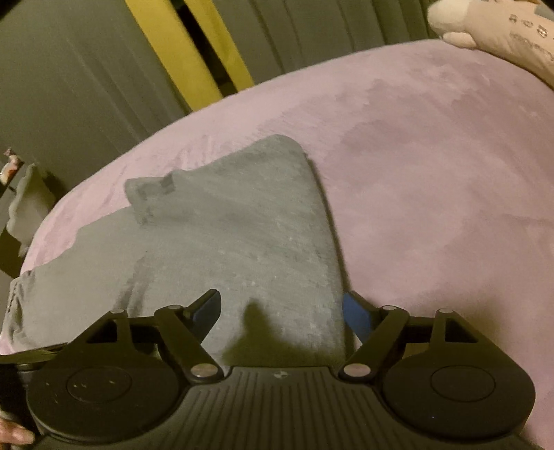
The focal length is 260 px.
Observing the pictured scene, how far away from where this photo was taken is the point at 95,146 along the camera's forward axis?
3.951 feet

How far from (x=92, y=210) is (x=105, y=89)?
3.136 ft

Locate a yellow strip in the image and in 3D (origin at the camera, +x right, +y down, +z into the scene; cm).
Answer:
(223,44), at (-24.6, -81.7, 94.4)

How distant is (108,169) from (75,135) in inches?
39.66

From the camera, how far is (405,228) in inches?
7.57

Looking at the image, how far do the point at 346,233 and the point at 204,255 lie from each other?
0.396ft

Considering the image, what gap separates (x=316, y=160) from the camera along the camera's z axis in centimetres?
28.0

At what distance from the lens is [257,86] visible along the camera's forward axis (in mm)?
492

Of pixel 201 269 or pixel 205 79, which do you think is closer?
pixel 201 269

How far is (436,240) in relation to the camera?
0.573 ft

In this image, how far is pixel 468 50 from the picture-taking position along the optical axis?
33.0 cm

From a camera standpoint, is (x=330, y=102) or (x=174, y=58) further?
(x=174, y=58)

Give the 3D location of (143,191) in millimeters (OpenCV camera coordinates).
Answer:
(-174, -45, 304)

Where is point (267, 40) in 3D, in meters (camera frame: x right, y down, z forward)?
(-0.045, -0.831, 0.952)

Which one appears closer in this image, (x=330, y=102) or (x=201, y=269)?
(x=201, y=269)

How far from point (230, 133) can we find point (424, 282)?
0.351 m

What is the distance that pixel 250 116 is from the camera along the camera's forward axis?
0.407 m

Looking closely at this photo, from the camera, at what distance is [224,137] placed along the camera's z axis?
1.286 ft

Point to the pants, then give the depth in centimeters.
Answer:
[242, 235], 21.0 centimeters
